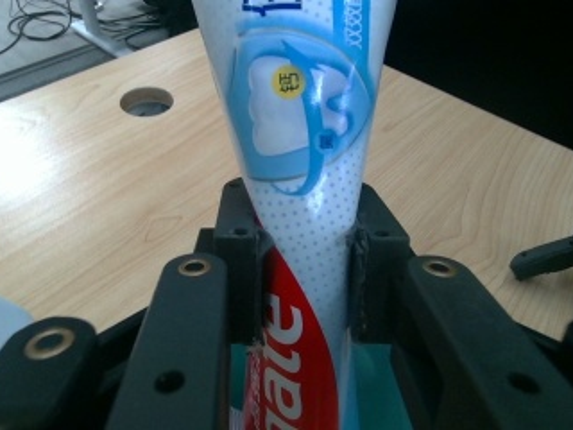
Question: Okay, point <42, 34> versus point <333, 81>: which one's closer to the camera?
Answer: point <333, 81>

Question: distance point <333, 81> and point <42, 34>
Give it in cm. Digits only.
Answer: 188.6

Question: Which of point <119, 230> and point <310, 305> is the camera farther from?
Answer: point <119, 230>

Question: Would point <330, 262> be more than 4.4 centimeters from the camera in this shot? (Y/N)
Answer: Y

